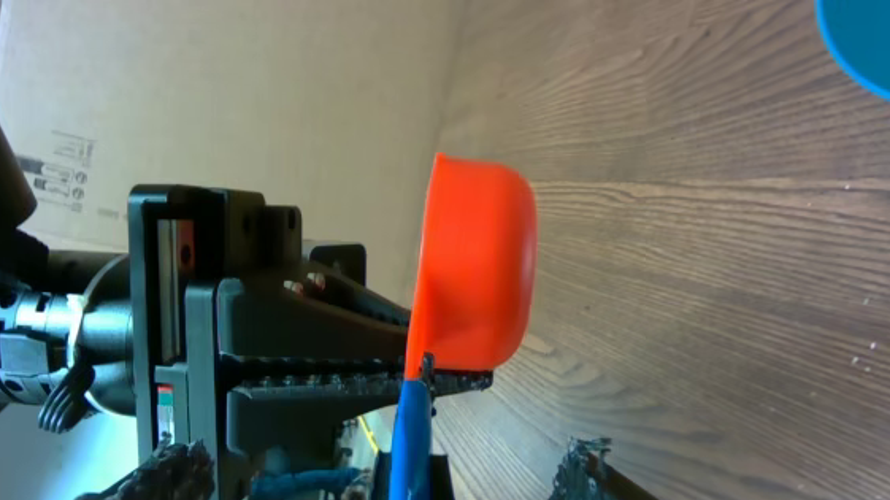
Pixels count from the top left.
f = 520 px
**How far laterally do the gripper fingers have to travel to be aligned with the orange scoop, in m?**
0.02 to the right

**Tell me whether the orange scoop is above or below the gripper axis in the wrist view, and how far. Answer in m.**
0.03 up

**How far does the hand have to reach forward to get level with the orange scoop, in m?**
0.05

